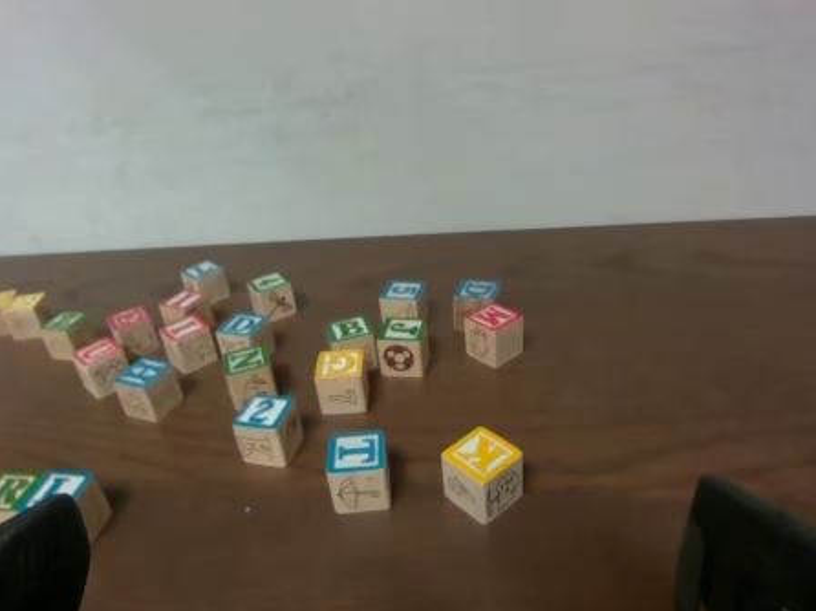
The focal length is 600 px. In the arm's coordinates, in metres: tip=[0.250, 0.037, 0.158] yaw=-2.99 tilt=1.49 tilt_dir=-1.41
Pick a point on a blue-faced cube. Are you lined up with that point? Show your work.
Blue-faced cube: at (355, 456)
Spot straight below the gripper: below the image
Gap right in the image ≈ -0.027 m
Gap up in the image ≈ 0.171 m
Image right, in the arm's axes = (cos(yaw), sin(yaw)) = (cos(-2.99), sin(-2.99)) = (-0.989, -0.151)
Image up, in the arm's axes = (-sin(yaw), cos(yaw)) = (0.151, -0.989)
Move = gap right × image right + gap up × image up = -0.027 × (-0.989, -0.151) + 0.171 × (0.151, -0.989) = (0.053, -0.165) m
New position = tip + move = (0.250, 0.037) + (0.053, -0.165) = (0.303, -0.128) m
Distance to move = √(0.053² + (-0.165)²) = 0.173 m
Lined up (within 0.02 m)? 0.173 ≥ 0.02, so no
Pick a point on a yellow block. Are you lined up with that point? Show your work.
Yellow block: at (482, 454)
Spot straight below the gripper: below the image
Gap right in the image ≈ 0.037 m
Gap up in the image ≈ 0.165 m
Image right, in the arm's axes = (cos(yaw), sin(yaw)) = (cos(-2.99), sin(-2.99)) = (-0.989, -0.151)
Image up, in the arm's axes = (-sin(yaw), cos(yaw)) = (0.151, -0.989)
Move = gap right × image right + gap up × image up = 0.037 × (-0.989, -0.151) + 0.165 × (0.151, -0.989) = (-0.012, -0.169) m
New position = tip + move = (0.250, 0.037) + (-0.012, -0.169) = (0.238, -0.132) m
Distance to move = √((-0.012)² + (-0.169)²) = 0.169 m
Lined up (within 0.02 m)? 0.169 ≥ 0.02, so no
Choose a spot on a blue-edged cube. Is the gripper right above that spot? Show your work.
Blue-edged cube: at (149, 390)
Spot straight below the gripper: below the image
Gap right in the image ≈ -0.168 m
Gap up in the image ≈ 0.254 m
Image right, in the arm's axes = (cos(yaw), sin(yaw)) = (cos(-2.99), sin(-2.99)) = (-0.989, -0.151)
Image up, in the arm's axes = (-sin(yaw), cos(yaw)) = (0.151, -0.989)
Move = gap right × image right + gap up × image up = -0.168 × (-0.989, -0.151) + 0.254 × (0.151, -0.989) = (0.205, -0.226) m
New position = tip + move = (0.250, 0.037) + (0.205, -0.226) = (0.455, -0.189) m
Distance to move = √(0.205² + (-0.226)²) = 0.305 m
Lined up (within 0.02 m)? 0.305 ≥ 0.02, so no
